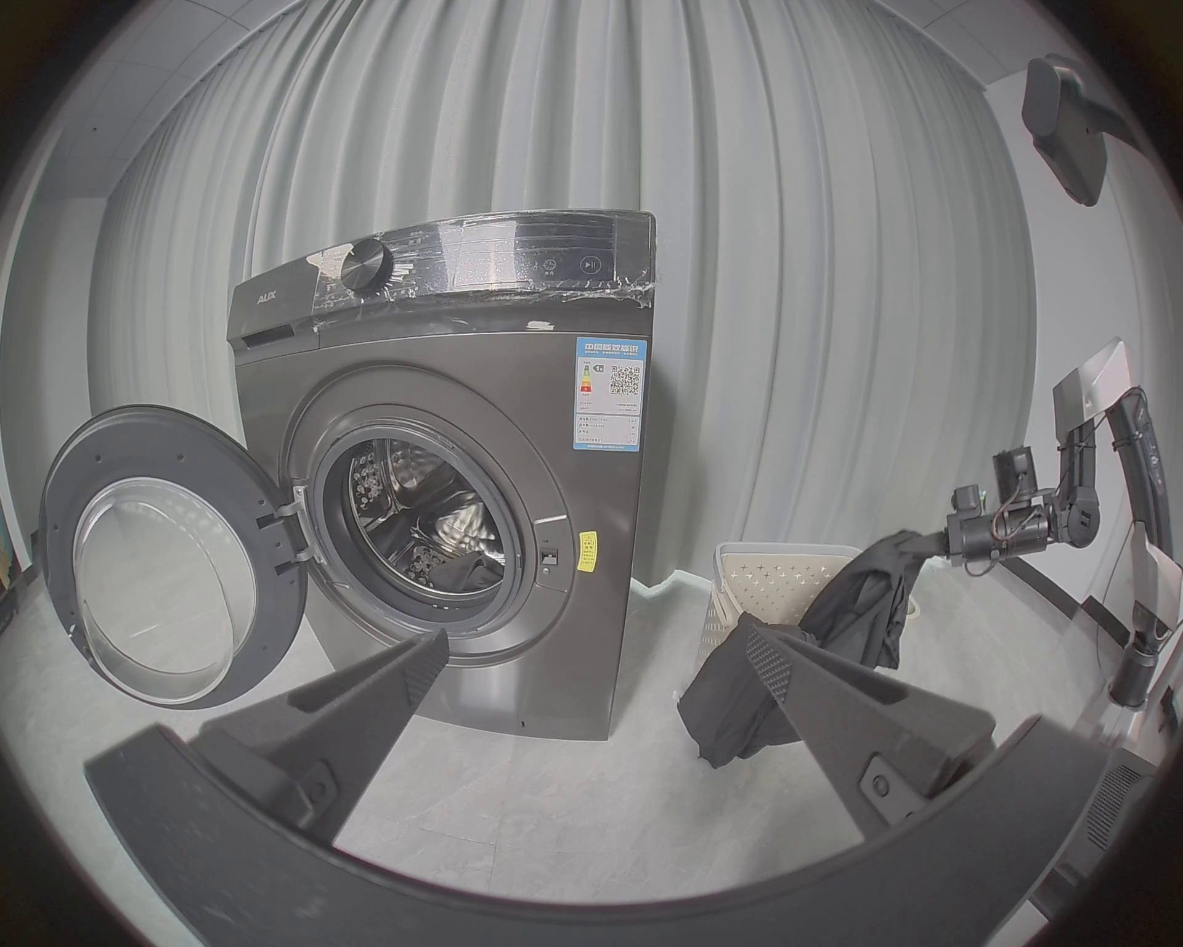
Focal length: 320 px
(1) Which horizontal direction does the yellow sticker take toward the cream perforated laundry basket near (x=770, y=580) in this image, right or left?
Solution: right
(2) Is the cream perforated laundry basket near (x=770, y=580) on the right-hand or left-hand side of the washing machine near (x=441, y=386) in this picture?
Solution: right
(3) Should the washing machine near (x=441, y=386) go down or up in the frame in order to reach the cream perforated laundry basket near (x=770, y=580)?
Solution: down
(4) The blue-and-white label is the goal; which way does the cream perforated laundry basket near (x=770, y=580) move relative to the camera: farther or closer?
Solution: closer
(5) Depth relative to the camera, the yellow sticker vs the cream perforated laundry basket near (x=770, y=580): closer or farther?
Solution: closer
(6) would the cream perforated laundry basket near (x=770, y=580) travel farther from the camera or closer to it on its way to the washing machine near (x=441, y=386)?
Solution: closer
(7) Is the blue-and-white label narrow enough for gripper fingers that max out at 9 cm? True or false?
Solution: true
